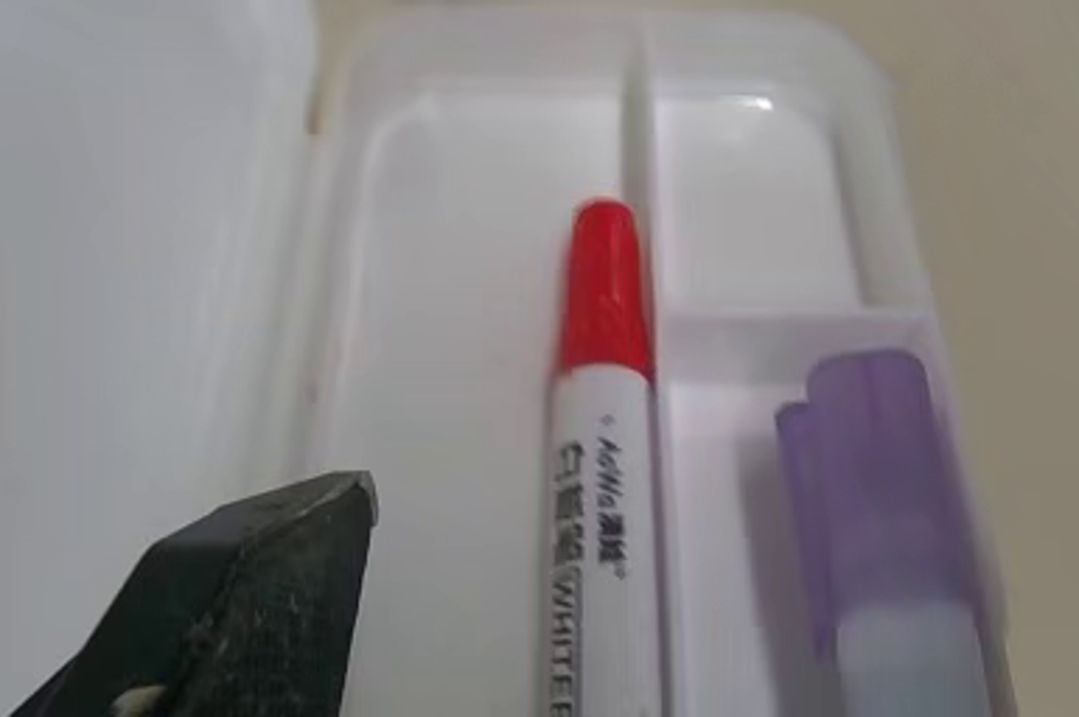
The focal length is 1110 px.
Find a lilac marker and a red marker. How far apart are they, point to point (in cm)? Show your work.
Lilac marker: pixel (903, 684), depth: about 11.7 cm
Red marker: pixel (598, 645), depth: about 12.8 cm
Gap across the image: about 3.3 cm
Depth gap = 12.8 - 11.7 = 1.1 cm
Straight-line distance = sqrt(gap across the image^2 + depth gap^2) = sqrt(3.3^2 + 1.1^2) = 3.5 cm
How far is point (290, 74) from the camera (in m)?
0.171
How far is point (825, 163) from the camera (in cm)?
18.7
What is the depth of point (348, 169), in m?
0.177
